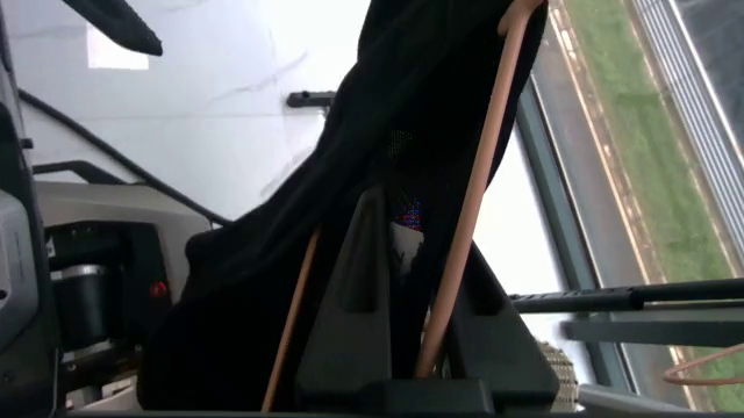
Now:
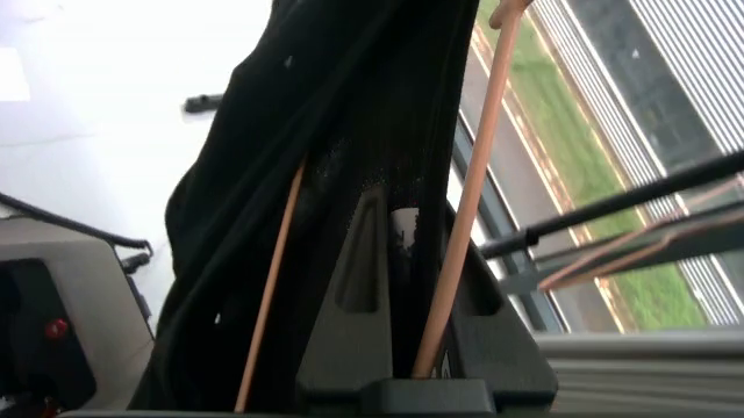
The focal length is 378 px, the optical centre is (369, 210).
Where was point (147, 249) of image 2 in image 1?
hidden
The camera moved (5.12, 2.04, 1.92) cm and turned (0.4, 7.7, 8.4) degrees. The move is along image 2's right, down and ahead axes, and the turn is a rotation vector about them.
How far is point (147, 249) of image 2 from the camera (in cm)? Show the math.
Same point in image 1: hidden, so can't triangulate
Estimated depth ≈ 97.2 cm
